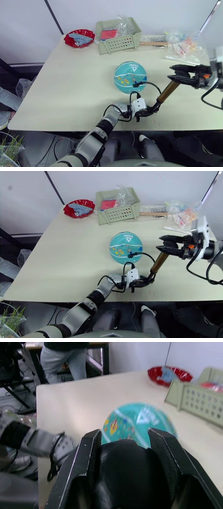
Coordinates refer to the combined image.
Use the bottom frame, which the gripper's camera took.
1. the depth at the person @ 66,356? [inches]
That's 46.4 inches.
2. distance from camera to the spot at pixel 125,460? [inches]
About 2.8 inches from the camera.
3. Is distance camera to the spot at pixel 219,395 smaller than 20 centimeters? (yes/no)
no
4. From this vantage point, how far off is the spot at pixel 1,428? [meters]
I'd say 0.282 meters.
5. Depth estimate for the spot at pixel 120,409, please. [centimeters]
The camera is 29.8 centimeters from the spot at pixel 120,409.
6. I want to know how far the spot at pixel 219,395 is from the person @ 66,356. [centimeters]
approx 117.9 centimeters
